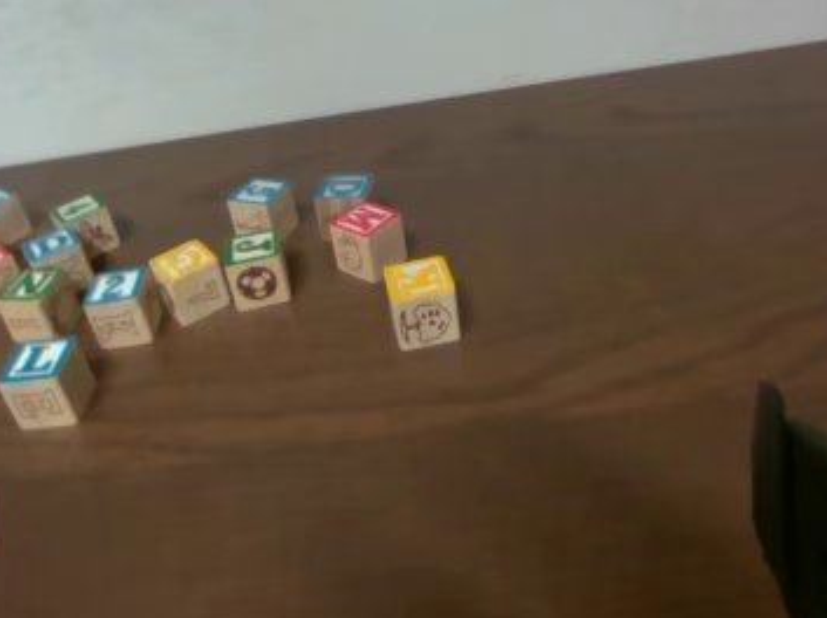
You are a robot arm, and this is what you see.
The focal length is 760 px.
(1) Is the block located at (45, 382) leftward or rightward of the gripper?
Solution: left
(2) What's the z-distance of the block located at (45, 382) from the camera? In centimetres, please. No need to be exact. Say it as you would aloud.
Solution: thirty-five centimetres
